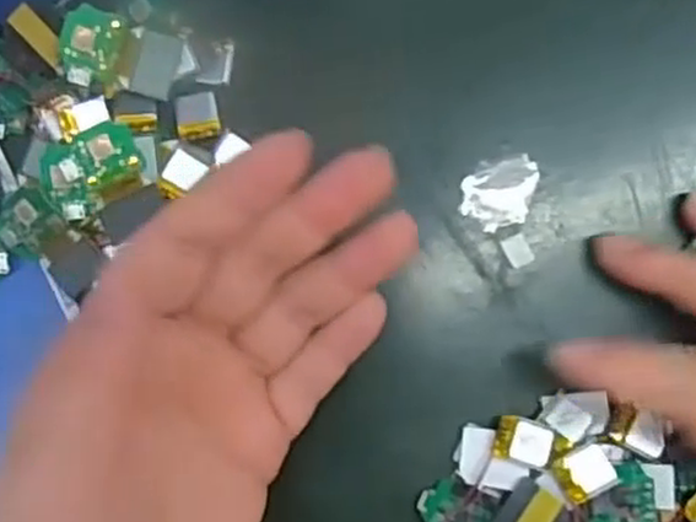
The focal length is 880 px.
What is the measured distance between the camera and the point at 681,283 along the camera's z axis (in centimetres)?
28.1

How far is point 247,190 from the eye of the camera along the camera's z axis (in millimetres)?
217

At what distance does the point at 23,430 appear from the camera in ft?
0.676

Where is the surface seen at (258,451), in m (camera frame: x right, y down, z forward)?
(-0.026, 0.055, 0.251)

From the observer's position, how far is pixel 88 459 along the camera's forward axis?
0.201 meters

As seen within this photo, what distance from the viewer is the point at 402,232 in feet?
0.787

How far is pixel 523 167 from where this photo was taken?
0.302 metres

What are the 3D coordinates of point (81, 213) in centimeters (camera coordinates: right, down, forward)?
(-8.7, -1.6, 27.9)

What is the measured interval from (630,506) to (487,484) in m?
0.043

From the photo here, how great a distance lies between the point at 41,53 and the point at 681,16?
0.221 m

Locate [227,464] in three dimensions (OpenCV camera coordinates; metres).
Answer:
(-0.033, 0.056, 0.240)

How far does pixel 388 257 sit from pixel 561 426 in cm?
9.3

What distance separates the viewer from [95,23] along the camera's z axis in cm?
28.1

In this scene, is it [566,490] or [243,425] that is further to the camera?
[566,490]

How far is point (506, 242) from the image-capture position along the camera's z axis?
0.985 feet

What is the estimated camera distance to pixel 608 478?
0.921 feet

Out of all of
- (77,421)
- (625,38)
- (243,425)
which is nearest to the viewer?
(77,421)

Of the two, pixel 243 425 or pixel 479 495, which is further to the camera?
pixel 479 495

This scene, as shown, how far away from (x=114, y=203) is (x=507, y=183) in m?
0.132

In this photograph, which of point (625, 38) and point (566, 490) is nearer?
point (566, 490)

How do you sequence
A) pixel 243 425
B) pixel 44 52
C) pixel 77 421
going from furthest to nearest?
pixel 44 52 > pixel 243 425 > pixel 77 421

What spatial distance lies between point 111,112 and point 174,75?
0.025 meters

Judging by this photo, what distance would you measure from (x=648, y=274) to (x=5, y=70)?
215mm
